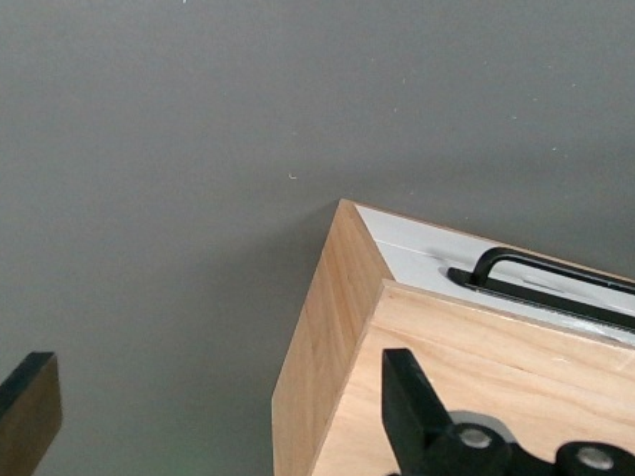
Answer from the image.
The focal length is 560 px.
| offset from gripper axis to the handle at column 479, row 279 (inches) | right: 7.0, then down: 1.4 |
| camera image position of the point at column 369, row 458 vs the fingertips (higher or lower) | lower |
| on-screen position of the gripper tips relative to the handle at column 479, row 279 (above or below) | below |
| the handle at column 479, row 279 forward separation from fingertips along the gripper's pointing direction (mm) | 250 |
